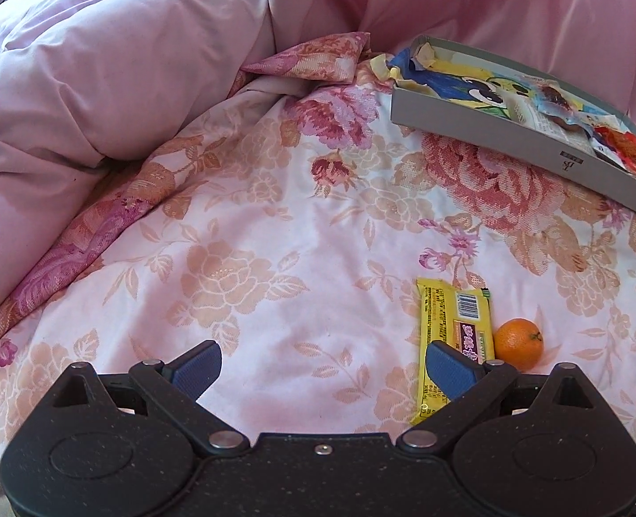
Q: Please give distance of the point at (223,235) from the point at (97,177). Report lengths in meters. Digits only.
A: 0.169
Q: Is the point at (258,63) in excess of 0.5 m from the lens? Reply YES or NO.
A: NO.
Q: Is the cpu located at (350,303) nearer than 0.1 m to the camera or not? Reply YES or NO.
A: Not in view.
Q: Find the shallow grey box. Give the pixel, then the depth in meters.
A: (488,130), 0.237 m
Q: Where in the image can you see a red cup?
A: Red cup not visible.
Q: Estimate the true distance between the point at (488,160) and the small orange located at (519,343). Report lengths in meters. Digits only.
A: 0.179
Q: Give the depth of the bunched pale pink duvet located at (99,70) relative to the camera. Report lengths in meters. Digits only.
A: 0.191
